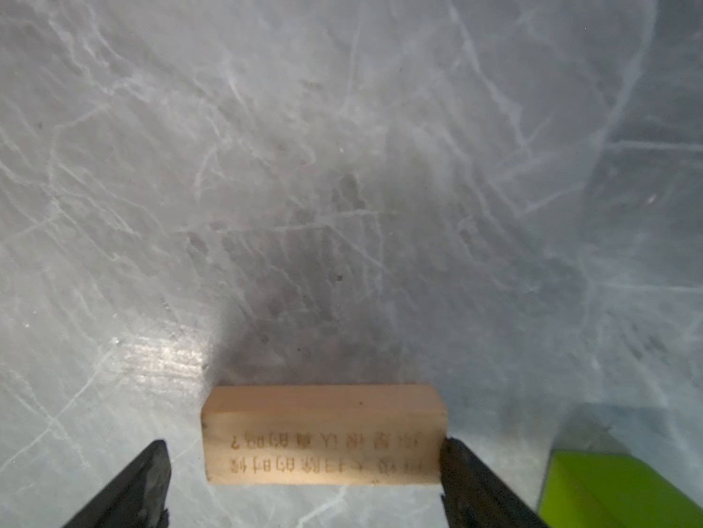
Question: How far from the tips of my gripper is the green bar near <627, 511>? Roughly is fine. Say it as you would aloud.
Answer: four inches

